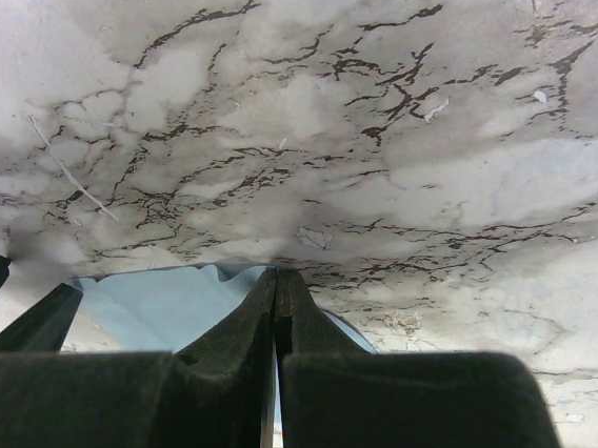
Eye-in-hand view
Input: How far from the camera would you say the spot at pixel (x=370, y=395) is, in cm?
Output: About 3.2 cm
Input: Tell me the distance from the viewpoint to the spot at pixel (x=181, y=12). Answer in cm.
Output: About 9.4 cm
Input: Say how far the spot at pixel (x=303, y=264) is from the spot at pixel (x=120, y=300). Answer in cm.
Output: About 9.6 cm
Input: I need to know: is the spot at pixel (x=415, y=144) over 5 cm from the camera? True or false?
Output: True
